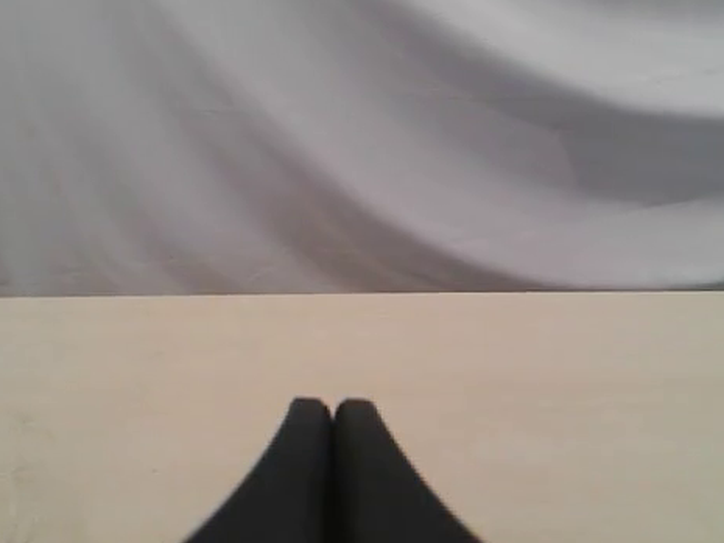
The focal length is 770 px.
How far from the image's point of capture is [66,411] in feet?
1.81

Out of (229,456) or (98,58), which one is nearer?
(229,456)

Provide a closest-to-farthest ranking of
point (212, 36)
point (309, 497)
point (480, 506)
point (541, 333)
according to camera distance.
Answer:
point (309, 497) → point (480, 506) → point (541, 333) → point (212, 36)

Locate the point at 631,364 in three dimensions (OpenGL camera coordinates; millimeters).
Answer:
(208, -72, -614)

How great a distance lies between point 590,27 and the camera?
3.357 ft

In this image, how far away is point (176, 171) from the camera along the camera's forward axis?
1.10m

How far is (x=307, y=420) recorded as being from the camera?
10.8cm

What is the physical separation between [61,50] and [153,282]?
1.215 feet

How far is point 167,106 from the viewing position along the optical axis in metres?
1.06

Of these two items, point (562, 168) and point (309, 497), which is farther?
point (562, 168)

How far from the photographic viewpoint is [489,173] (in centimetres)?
107.4

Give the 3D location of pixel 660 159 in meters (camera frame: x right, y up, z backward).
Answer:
(0.408, 0.154, -1.086)

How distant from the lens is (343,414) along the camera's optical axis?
0.11 meters

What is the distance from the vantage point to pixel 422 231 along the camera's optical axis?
1.09 meters

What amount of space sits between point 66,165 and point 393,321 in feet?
2.27

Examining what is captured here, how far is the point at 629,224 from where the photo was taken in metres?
1.12

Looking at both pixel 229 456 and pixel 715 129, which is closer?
pixel 229 456

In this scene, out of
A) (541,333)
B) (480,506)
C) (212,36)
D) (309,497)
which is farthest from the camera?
(212,36)

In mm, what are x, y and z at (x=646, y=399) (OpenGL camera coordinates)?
(203, -91, -569)

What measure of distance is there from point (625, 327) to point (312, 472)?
2.045 feet

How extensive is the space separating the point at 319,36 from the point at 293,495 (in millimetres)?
979

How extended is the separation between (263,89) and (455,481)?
69.4cm

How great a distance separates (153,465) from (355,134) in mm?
650
